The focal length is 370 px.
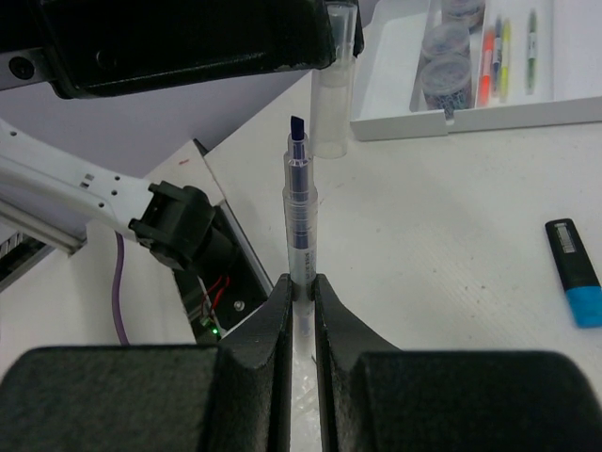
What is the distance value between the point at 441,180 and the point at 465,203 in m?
0.045

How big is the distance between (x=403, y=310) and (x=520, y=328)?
0.109 metres

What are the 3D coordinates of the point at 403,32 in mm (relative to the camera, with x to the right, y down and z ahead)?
(158, -329, 605)

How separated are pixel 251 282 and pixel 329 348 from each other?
1.347 ft

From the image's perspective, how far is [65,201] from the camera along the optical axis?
388 millimetres

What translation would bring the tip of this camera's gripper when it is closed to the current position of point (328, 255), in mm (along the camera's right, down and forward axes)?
(27, 12, 315)

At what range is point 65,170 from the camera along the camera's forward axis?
38.4 centimetres

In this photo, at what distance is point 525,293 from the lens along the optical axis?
352 millimetres

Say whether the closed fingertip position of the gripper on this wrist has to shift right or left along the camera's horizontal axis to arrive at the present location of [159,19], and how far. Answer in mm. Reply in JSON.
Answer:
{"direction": "left", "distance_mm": 35}

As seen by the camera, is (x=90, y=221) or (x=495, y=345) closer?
(x=495, y=345)

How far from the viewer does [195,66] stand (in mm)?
92

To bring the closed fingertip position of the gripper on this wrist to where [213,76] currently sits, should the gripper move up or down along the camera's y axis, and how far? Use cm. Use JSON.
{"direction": "up", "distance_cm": 5.6}

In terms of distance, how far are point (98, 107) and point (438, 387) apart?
0.694 m

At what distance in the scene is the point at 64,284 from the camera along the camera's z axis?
0.659 metres

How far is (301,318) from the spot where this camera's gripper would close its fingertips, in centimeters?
1.7

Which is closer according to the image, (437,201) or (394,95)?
(437,201)

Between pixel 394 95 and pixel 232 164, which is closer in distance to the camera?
pixel 394 95

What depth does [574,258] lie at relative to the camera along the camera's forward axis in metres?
0.336

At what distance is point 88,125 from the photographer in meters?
0.601

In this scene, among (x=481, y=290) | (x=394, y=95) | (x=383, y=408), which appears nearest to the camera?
(x=383, y=408)

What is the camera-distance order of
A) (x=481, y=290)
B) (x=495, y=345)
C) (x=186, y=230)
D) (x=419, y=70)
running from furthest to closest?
(x=419, y=70) → (x=186, y=230) → (x=481, y=290) → (x=495, y=345)

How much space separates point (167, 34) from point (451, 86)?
16.87 inches

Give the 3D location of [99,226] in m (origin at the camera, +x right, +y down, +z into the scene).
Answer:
(-0.398, -0.010, 0.698)

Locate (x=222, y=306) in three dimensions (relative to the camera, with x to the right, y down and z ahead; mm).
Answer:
(-112, 97, 481)

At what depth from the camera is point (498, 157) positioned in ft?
1.415

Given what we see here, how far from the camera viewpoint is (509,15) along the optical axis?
522mm

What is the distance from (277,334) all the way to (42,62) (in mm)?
103
